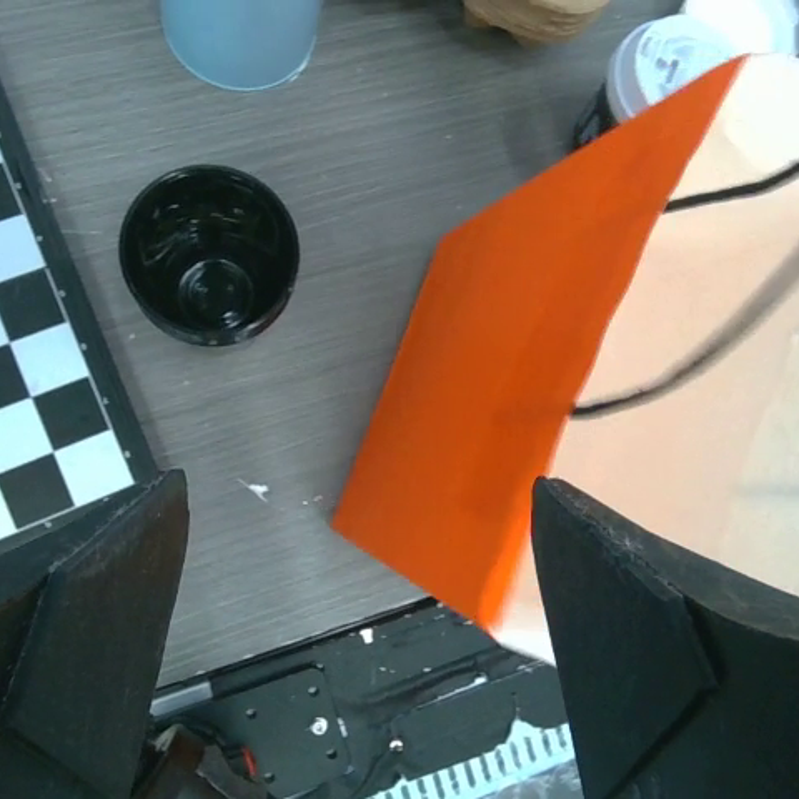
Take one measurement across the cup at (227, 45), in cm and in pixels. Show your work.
Actual size ≈ 9.6 cm
Opposite edges: (168, 45), (313, 45)
Size in the image = 313 − 168 = 145 px
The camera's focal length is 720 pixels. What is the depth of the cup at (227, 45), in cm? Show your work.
Depth = focal length × actual size / size in the image = 720 × 9.6 / 145 = 47.7 cm
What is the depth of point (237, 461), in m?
0.465
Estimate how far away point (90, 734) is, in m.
0.098
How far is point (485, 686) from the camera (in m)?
0.474
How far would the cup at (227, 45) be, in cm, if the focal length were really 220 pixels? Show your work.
Depth = focal length × actual size / size in the image = 220 × 9.6 / 145 = 14.6 cm
